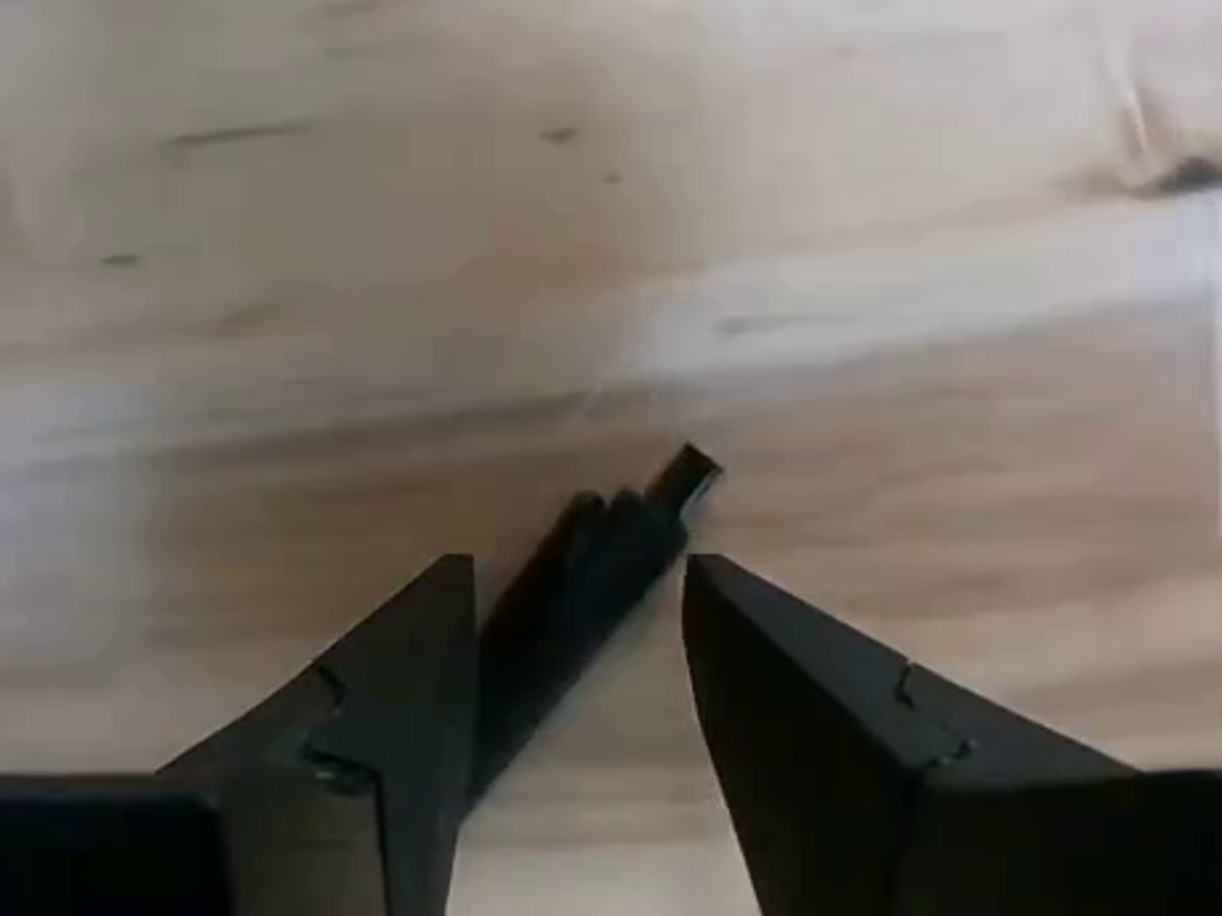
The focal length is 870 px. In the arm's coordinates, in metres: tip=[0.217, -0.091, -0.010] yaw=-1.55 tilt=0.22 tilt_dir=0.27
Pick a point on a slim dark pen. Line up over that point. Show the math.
Slim dark pen: pixel (608, 568)
Going straight down, the gripper lands at: (593, 578)
Error right in the image ~ 0.002 m
Error up in the image ~ 0.001 m
Image right, in the arm's axes = (cos(yaw), sin(yaw)) = (cos(-1.55), sin(-1.55)) = (0.021, -1.000)
Image up, in the arm's axes = (-sin(yaw), cos(yaw)) = (1.000, 0.021)
Move = error right * image right + error up * image up = 0.002 * (0.021, -1.000) + 0.001 * (1.000, 0.021) = (0.001, -0.002) m
New position = tip + move = (0.217, -0.091) + (0.001, -0.002) = (0.218, -0.093) m
Length of the move = sqrt(0.001**2 + (-0.002)**2) = 0.002 m
Lined up before moving (within 0.02 m)? 0.002 < 0.02, so yes
